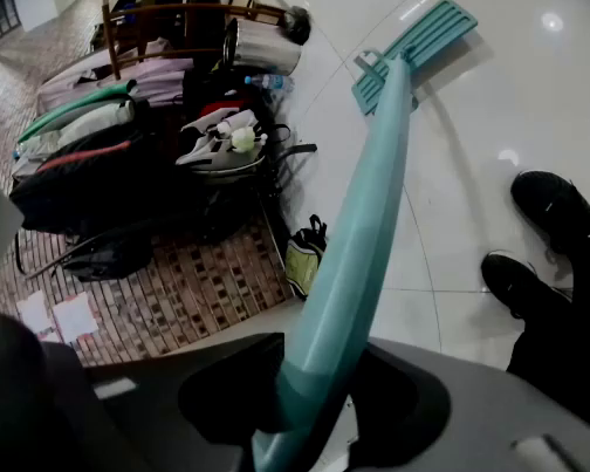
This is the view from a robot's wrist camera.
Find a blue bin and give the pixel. No blue bin in view, so I can't say.
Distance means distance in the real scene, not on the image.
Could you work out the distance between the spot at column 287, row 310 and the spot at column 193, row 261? My estimate is 0.525 m.
